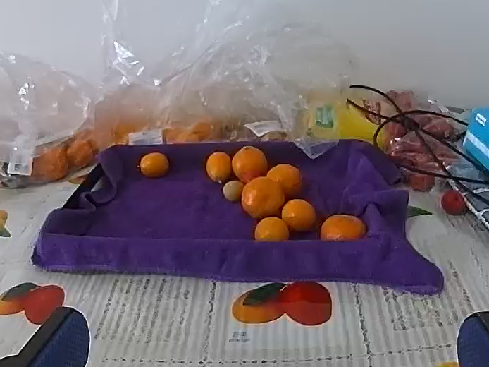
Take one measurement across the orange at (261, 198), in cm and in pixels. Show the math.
Physical span: about 4.4 cm
Edges: (241, 203), (283, 193)
Span in the image = sqrt((283 - 241)^2 + (203 - 193)^2) = 43 px
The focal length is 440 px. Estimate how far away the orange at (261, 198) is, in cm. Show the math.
Depth = focal length * physical span / span in the image = 440 * 4.4 / 43 = 45.0 cm
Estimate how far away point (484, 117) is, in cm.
46.8
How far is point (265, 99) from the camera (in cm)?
49.1
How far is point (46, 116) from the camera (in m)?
0.48
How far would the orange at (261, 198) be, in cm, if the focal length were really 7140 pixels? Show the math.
Depth = focal length * physical span / span in the image = 7140 * 4.4 / 43 = 730.6 cm
